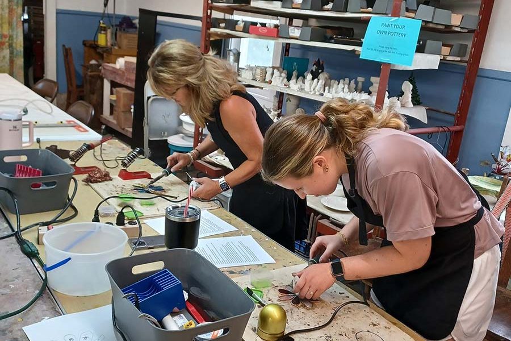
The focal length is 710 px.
Range to the blonde woman at (227, 133)? Use a full sentence.
=> The range from the camera to the blonde woman at (227, 133) is 2.48 m.
How wide does the hand have to open to take the black tumbler cup at (181, 227)? Use a full sentence.
=> The physical width of the black tumbler cup at (181, 227) comes out to 0.09 m.
Can you measure the red and white striped straw at (188, 199) to the black tumbler cup at (181, 227)? Use a full sentence.
=> The distance from the red and white striped straw at (188, 199) to the black tumbler cup at (181, 227) is 0.09 m.
